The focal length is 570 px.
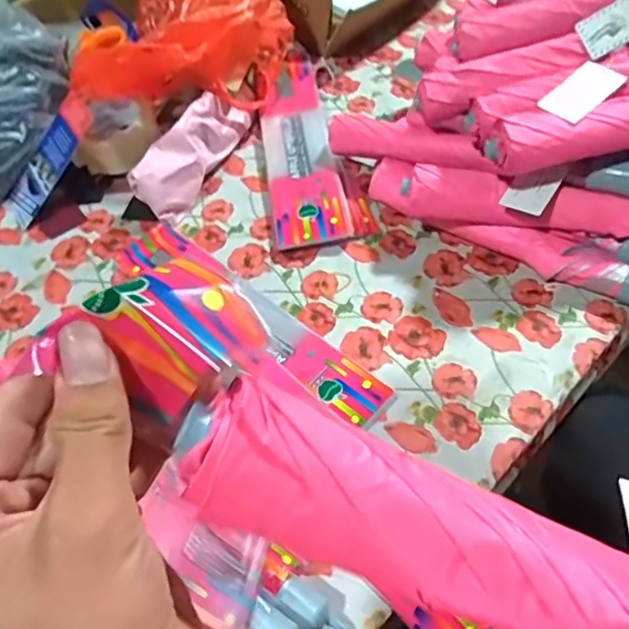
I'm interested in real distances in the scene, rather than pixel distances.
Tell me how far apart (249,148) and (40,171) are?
0.259m

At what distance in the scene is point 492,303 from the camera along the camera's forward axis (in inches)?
22.55

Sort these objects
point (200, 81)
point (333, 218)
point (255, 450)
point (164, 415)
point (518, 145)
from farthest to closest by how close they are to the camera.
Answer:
point (200, 81) > point (333, 218) > point (518, 145) > point (164, 415) > point (255, 450)

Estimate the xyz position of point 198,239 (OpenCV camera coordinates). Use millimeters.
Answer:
(-134, -87, 663)

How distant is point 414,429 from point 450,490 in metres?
0.302

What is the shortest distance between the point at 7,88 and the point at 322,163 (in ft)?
1.240

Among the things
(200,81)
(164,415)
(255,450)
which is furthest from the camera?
(200,81)

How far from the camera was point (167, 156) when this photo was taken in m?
0.666

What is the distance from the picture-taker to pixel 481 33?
1.847 ft

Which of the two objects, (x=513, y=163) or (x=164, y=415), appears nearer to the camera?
(x=164, y=415)

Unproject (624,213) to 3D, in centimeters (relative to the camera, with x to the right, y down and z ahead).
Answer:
(29.7, -9.7, 55.0)

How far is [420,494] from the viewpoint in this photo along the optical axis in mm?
196

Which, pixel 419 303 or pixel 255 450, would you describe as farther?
pixel 419 303

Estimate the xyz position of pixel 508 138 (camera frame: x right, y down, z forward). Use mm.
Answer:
(167, -152, 494)

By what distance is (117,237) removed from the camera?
67.6cm

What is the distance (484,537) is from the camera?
198mm

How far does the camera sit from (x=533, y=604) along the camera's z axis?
0.658 ft

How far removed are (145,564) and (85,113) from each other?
618mm

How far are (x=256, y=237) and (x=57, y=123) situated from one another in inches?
12.09

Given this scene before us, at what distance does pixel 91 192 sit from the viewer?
714mm

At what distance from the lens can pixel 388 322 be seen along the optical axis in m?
0.573

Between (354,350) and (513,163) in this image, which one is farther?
(354,350)

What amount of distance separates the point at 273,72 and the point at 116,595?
723mm
